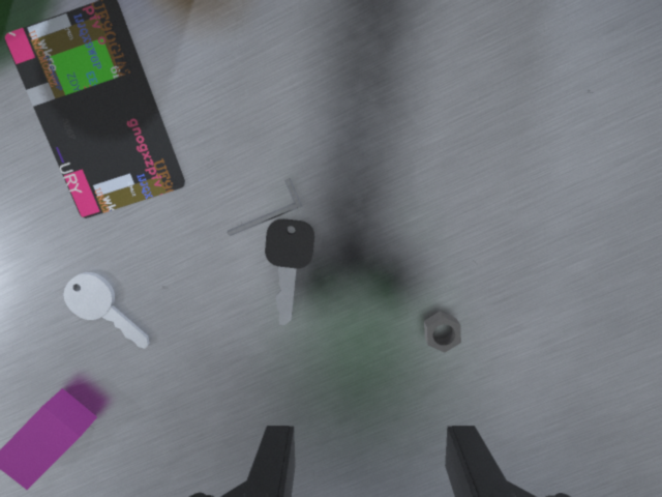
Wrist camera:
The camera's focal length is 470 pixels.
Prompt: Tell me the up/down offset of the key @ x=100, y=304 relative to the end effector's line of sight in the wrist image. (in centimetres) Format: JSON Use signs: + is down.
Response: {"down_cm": -1.9}

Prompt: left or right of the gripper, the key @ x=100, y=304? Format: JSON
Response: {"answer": "left"}

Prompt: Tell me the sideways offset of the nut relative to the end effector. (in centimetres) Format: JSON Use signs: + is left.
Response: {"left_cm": -4.2}

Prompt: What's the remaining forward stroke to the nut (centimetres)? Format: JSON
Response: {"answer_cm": 7.7}

